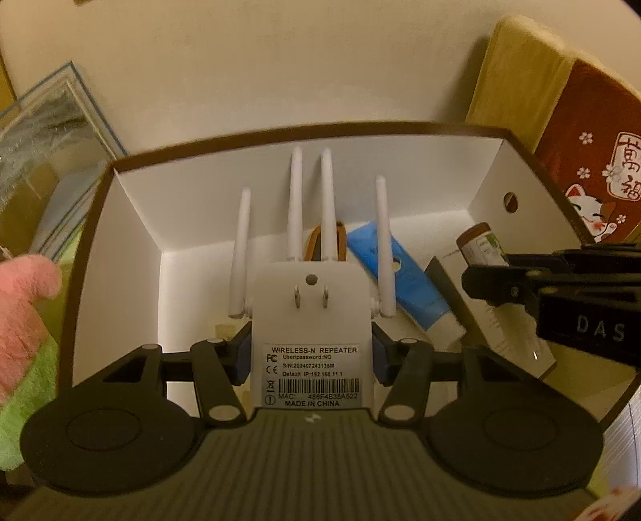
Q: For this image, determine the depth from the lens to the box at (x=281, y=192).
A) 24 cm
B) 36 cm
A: A
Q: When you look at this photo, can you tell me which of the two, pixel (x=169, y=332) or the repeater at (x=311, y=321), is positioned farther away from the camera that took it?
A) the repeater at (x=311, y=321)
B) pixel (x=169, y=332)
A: B
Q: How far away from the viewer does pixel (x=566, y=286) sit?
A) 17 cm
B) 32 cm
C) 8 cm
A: C
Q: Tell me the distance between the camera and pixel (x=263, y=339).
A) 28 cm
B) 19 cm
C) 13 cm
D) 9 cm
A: C
